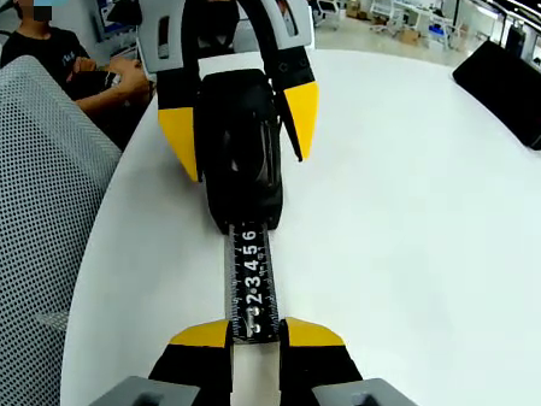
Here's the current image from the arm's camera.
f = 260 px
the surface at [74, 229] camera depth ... 19 centimetres
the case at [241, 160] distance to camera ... 13 centimetres
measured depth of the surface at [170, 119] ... 13 centimetres
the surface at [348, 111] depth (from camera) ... 26 centimetres
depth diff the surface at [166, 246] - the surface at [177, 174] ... -4 centimetres
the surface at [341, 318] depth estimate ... 13 centimetres
